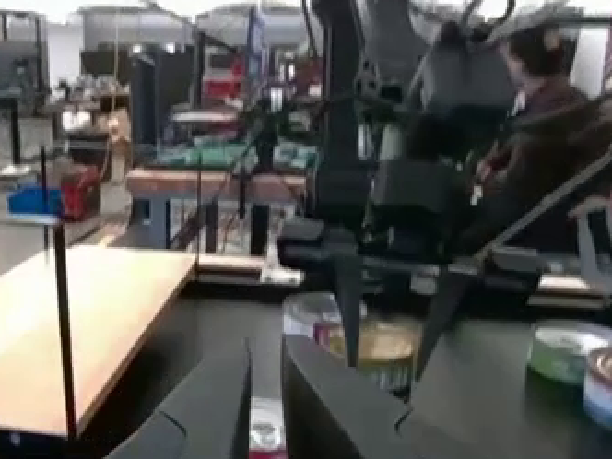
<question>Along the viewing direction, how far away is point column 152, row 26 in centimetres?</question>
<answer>398 cm</answer>
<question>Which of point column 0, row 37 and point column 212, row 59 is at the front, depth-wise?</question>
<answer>Point column 212, row 59</answer>
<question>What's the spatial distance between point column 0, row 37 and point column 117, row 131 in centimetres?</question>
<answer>114 cm</answer>
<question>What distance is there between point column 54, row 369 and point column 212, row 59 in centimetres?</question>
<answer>319 cm</answer>
